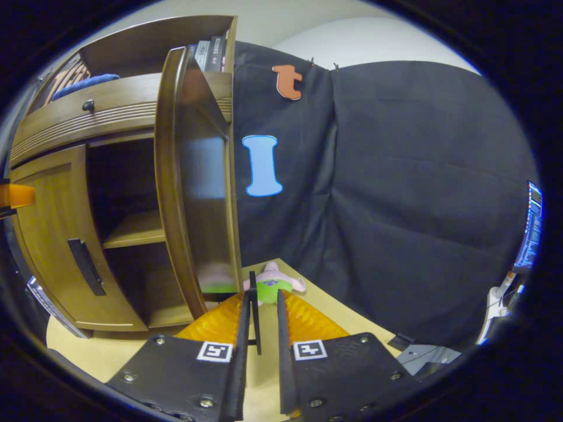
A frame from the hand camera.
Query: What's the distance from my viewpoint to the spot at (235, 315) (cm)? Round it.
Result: It's 10 cm away.
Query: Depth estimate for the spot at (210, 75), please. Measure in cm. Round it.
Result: 27 cm or so.
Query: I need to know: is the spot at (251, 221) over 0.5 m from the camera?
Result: yes
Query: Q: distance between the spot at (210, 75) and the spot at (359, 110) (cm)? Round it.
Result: About 94 cm.
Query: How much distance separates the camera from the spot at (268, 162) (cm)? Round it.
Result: Close to 86 cm.
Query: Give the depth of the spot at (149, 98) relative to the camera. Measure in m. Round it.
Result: 0.22 m from the camera.
